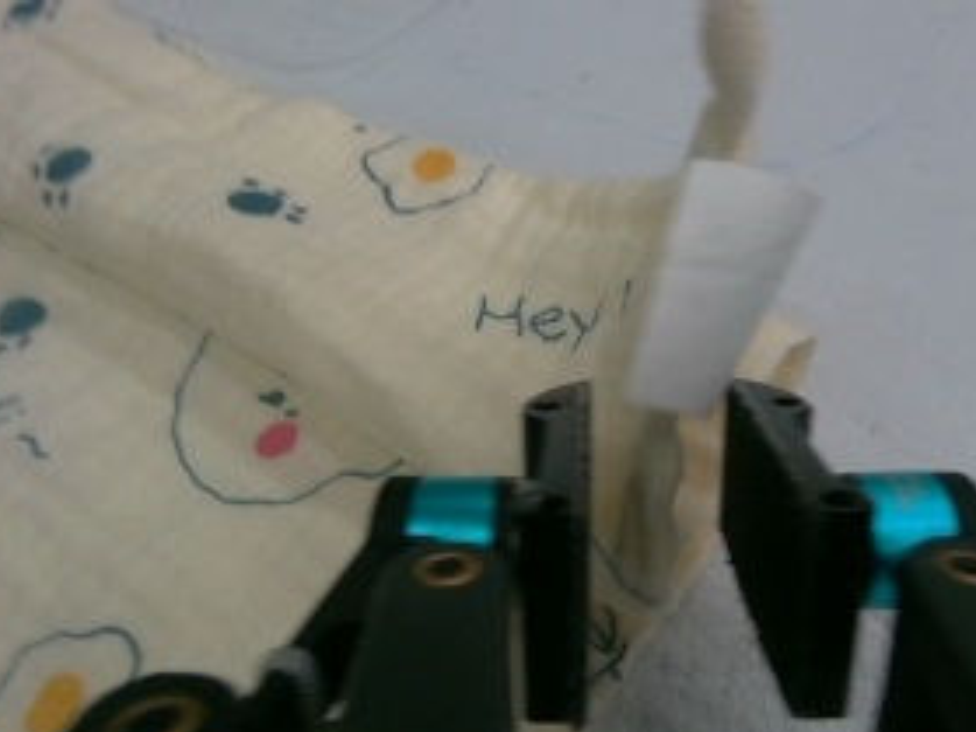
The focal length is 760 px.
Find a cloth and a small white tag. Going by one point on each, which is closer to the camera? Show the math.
Cloth: at (211, 306), depth ≈ 15.4 cm
Small white tag: at (743, 215), depth ≈ 10.4 cm
Compare the depths: 10.4 < 15.4
Closer to the camera: small white tag
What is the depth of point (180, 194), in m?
0.16
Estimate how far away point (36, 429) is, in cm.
15.1
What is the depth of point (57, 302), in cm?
17.0
